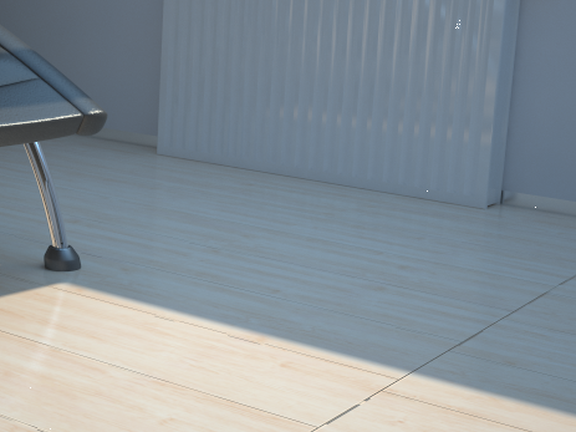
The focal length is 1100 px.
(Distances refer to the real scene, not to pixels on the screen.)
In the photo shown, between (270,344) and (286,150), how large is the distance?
5.54ft

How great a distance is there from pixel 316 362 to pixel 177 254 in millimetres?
716

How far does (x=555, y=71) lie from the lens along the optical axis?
123 inches

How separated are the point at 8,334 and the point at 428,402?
2.29 feet

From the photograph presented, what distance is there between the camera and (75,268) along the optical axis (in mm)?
2237

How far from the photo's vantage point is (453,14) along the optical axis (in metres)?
3.14

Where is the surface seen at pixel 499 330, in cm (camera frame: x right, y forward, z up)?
(38, 202, -21)

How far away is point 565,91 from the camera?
3.12 meters

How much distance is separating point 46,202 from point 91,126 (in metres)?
0.29

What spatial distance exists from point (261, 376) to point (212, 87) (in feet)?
6.66

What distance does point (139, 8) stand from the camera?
12.7 feet

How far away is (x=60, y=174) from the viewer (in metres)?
3.28

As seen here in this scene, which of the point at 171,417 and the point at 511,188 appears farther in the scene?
the point at 511,188

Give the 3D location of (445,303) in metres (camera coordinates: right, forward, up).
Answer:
(0.31, 2.18, -0.17)

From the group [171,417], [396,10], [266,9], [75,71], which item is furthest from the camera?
[75,71]

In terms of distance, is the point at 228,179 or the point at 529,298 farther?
the point at 228,179

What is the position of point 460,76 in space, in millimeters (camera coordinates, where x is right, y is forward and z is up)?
(493, 3150, 398)

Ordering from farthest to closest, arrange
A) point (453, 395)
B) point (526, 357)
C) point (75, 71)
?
1. point (75, 71)
2. point (526, 357)
3. point (453, 395)

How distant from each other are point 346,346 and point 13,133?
0.67m

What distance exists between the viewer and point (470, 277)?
2396 mm

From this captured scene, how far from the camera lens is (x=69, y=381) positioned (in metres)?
1.63

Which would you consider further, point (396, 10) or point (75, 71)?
point (75, 71)

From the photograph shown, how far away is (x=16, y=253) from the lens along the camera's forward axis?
234cm
